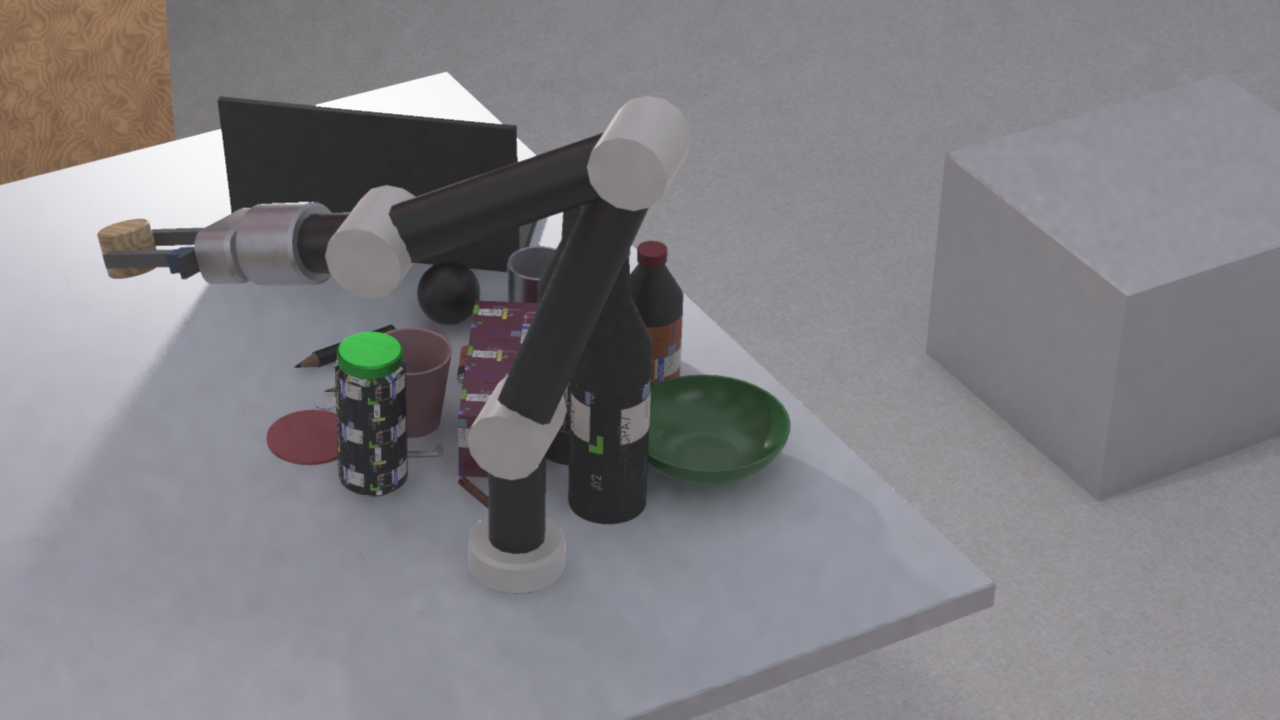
The photo places the jar seen at (371,414) at a depth of 2.84 m.
The photo places the cylinder seen at (126,241) at a depth of 2.73 m.
The photo places the bowl seen at (714,429) at a depth of 3.00 m.
The photo places the spot at pixel (365,256) at a depth of 2.55 m.
The photo places the spot at pixel (272,182) at a depth of 3.20 m.
